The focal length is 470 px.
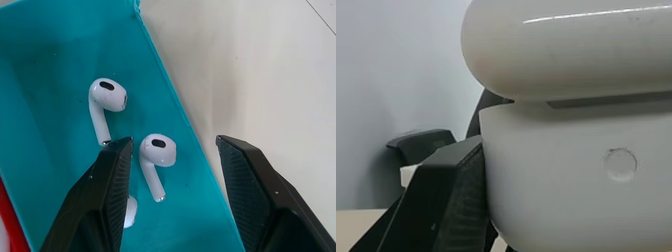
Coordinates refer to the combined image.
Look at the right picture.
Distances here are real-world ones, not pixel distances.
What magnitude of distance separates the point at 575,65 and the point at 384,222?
3.9 cm

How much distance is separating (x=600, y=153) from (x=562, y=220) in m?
0.01

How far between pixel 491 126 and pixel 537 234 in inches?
0.88

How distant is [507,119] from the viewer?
88mm

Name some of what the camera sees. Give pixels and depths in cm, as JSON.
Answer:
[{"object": "case", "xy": [612, 148], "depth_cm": 8.3}]

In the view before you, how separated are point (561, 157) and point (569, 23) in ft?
0.08

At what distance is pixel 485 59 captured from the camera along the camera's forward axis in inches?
3.15

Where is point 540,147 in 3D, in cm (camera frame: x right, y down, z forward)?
(0.7, 0.4, 8.6)

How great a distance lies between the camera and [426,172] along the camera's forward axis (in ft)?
0.26

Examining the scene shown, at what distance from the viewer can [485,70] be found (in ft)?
0.27

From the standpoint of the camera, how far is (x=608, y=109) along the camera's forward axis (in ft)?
0.28

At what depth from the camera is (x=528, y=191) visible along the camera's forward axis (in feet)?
0.29

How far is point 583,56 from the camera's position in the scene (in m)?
0.08

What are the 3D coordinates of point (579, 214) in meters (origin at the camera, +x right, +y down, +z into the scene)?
(0.014, 0.017, 0.085)

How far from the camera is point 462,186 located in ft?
0.26
